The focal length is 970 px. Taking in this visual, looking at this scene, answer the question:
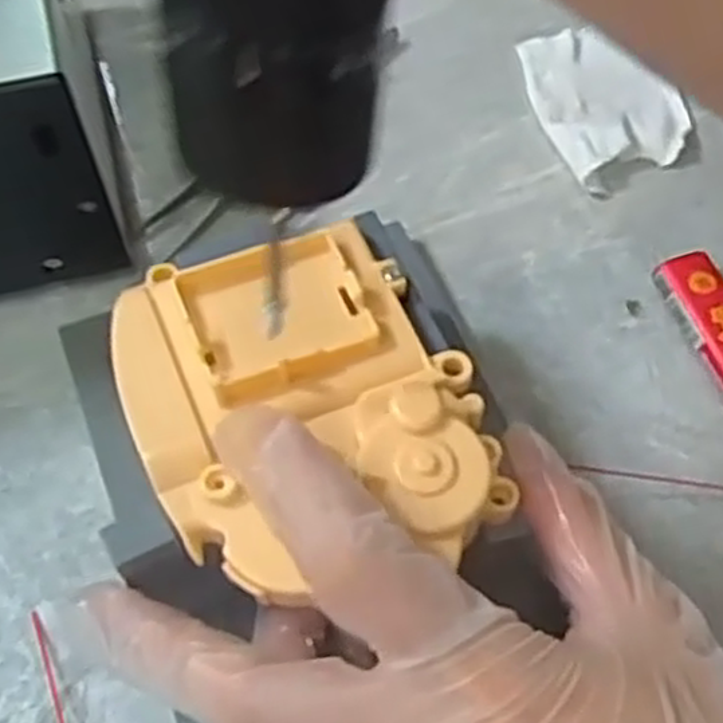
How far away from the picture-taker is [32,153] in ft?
0.837

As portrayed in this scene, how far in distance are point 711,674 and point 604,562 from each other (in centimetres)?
3.1

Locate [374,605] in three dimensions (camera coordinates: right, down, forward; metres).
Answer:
(0.002, 0.045, 0.175)

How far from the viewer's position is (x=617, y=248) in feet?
1.023

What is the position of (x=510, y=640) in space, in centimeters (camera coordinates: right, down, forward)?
(2.8, 5.2, 17.8)

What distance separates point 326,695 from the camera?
0.606 feet

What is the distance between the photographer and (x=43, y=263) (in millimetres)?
292

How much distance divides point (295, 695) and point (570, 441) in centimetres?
12.3

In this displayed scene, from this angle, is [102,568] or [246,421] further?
[102,568]

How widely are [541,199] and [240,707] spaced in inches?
7.90

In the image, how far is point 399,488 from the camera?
19.9 centimetres

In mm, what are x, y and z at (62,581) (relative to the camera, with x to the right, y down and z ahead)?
(-80, 59, 256)

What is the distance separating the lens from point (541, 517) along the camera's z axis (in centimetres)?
22.0

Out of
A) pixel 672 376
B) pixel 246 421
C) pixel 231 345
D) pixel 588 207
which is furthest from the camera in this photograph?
pixel 588 207

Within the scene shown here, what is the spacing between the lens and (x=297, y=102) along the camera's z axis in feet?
0.461

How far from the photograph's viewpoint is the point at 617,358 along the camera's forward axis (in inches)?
11.40

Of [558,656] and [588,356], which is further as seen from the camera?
[588,356]

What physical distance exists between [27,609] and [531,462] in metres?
0.137

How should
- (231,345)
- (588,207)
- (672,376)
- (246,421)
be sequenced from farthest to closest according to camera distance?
(588,207) → (672,376) → (231,345) → (246,421)

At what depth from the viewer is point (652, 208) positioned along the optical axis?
0.321m

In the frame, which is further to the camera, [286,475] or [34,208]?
[34,208]

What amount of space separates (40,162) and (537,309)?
0.149 metres
